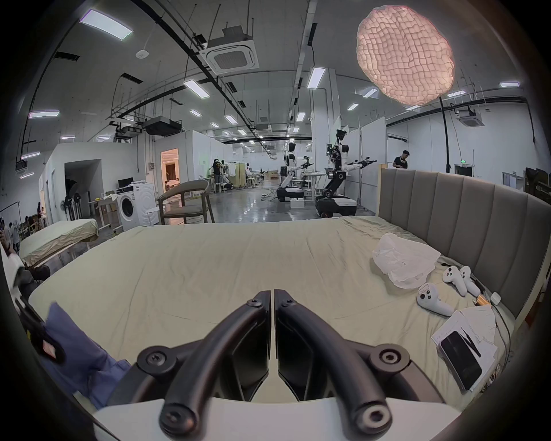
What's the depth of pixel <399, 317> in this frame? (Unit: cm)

27.4 cm.

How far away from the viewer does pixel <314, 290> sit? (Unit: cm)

42.6 cm.

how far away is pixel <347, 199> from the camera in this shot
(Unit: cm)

258.1 cm.

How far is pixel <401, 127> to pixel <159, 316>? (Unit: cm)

1004.6 cm.

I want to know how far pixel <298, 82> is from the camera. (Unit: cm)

451.9 cm.

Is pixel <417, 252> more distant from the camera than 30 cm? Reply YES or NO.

YES.

